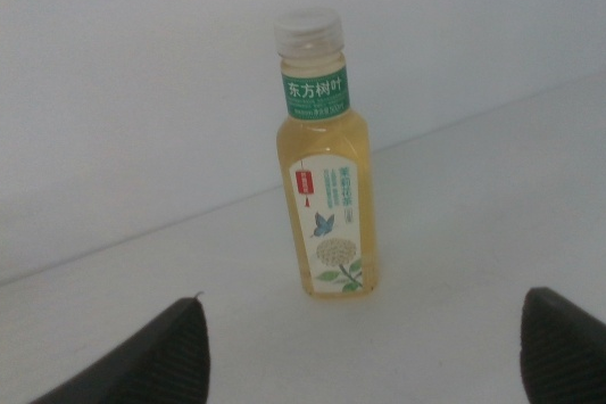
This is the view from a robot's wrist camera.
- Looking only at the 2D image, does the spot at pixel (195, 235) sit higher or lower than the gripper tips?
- The spot at pixel (195, 235) is higher in the 2D image.
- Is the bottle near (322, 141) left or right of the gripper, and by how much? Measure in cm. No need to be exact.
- Probably 2 cm to the left.
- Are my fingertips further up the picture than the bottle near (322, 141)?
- No.
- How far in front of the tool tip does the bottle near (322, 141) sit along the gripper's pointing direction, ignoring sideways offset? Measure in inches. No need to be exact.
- 8 in along the approach axis.
